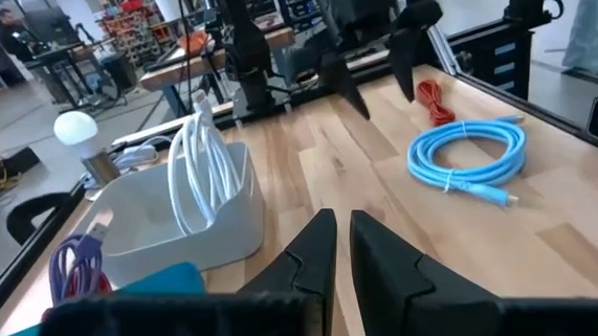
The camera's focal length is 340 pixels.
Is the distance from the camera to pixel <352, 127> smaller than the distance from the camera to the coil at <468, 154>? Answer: no
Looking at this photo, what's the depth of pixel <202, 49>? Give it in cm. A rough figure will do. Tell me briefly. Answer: Seen from the camera, pixel <202, 49> lies at a depth of 171 cm.
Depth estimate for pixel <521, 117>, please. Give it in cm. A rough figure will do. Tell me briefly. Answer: Along the camera's viewing axis, pixel <521, 117> is 44 cm out.
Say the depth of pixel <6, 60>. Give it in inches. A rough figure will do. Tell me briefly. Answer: The z-distance from the camera to pixel <6, 60> is 174 in.
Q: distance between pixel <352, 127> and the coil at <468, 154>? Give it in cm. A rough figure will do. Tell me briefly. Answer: The vector from pixel <352, 127> to the coil at <468, 154> has a length of 21 cm.
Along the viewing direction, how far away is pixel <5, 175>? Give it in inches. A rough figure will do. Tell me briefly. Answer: Looking through the camera, pixel <5, 175> is about 142 in away.
